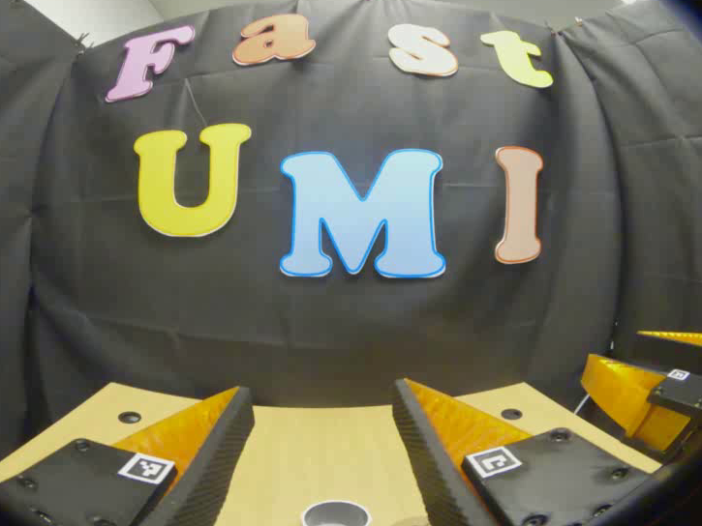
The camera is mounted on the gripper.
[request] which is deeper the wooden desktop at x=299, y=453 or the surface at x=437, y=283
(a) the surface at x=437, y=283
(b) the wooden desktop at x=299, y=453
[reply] a
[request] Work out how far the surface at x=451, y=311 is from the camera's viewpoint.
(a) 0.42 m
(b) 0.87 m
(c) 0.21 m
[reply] b
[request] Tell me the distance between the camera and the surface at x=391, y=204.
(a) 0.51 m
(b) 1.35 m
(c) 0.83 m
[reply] c
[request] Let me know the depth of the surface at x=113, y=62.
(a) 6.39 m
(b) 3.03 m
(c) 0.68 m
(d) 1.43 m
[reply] c
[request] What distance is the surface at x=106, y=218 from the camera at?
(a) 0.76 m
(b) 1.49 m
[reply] a
